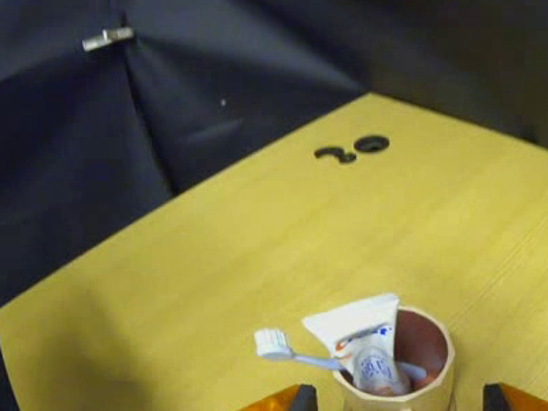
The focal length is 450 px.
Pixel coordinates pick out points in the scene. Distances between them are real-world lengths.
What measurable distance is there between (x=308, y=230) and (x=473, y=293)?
0.728 ft

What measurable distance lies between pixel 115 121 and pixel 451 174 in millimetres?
776

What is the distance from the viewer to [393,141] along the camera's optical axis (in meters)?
0.652

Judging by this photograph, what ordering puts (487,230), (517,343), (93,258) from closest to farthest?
(517,343), (487,230), (93,258)

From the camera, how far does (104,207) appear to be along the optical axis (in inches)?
42.28

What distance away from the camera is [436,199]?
0.521 m

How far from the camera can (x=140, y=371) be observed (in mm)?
442

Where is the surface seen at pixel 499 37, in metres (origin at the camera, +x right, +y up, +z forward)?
(0.256, 0.232, 0.442)

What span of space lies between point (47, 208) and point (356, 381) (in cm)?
97.6

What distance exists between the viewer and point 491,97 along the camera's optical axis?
21.26 inches

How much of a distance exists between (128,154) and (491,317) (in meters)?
0.922

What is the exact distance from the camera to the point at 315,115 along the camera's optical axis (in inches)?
34.30

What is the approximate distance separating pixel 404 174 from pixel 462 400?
1.183 ft

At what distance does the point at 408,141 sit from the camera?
0.642 meters

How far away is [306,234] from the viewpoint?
53.9 cm

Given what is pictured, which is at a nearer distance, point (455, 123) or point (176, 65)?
point (455, 123)

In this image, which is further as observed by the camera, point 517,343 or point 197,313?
point 197,313

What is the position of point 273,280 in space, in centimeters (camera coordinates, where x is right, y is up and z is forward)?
(-0.3, -9.4, 49.2)

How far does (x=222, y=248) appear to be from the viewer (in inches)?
22.29

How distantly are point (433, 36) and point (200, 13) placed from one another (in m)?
0.501

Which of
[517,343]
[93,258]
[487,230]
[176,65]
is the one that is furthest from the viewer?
[176,65]

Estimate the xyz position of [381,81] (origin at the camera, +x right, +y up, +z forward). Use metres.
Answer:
(0.175, 0.241, 0.712)

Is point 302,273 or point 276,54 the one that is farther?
point 276,54
